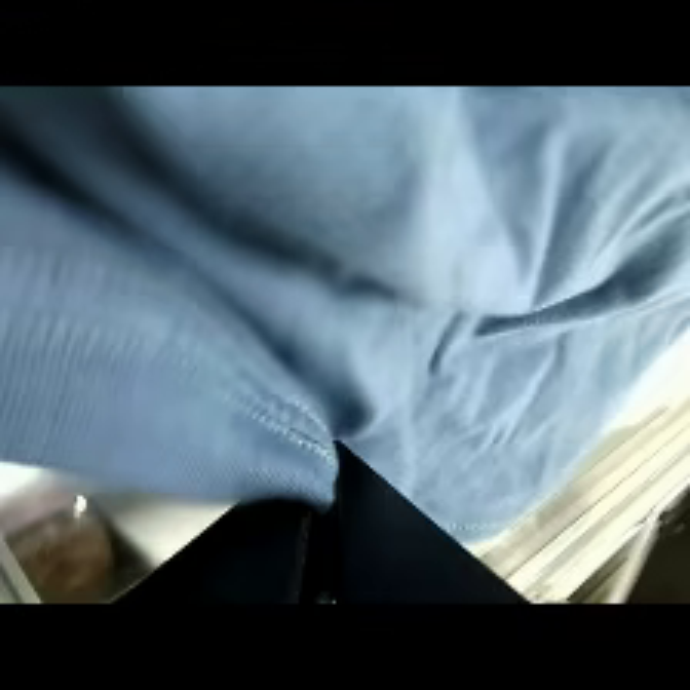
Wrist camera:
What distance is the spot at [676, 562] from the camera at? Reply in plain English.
It's about 42.9 cm away.
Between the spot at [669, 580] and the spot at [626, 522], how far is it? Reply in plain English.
Looks like 8.1 cm.
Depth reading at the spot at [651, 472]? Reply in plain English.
40.6 cm.
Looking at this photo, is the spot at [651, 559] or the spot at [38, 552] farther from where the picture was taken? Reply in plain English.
Farther: the spot at [651, 559]
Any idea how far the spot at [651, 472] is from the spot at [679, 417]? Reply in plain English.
Just about 3.4 cm.
